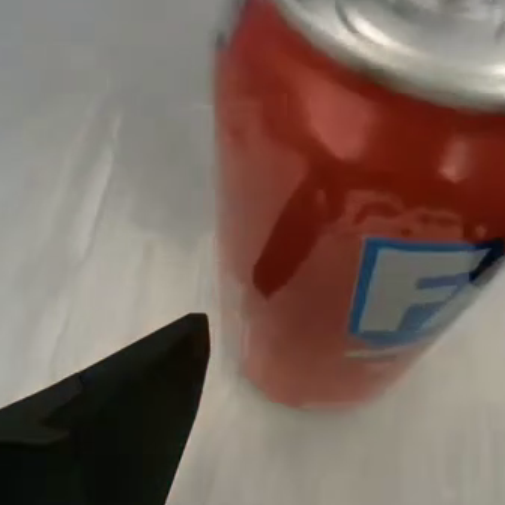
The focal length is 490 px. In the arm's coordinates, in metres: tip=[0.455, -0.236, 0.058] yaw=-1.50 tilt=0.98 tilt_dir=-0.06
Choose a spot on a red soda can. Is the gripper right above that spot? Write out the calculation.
Red soda can: pixel (417, 86)
Spot straight below the gripper: (360, 333)
Error right in the image ≈ -0.010 m, ignoring height (the point only appears right of the landing spot because of the viewpoint)
Error up in the image ≈ 0.001 m
Image right, in the arm's axes = (cos(yaw), sin(yaw)) = (cos(-1.50), sin(-1.50)) = (0.071, -0.997)
Image up, in the arm's axes = (-sin(yaw), cos(yaw)) = (0.997, 0.071)
Move = error right * image right + error up * image up = -0.010 * (0.071, -0.997) + 0.001 * (0.997, 0.071) = (0.000, 0.010) m
Target = tip + move = (0.455, -0.236) + (0.000, 0.010) = (0.455, -0.226) m
Length of the move = sqrt(0.000^2 + 0.010^2) = 0.010 m
Lined up (within 0.02 m)? 0.010 < 0.02, so yes
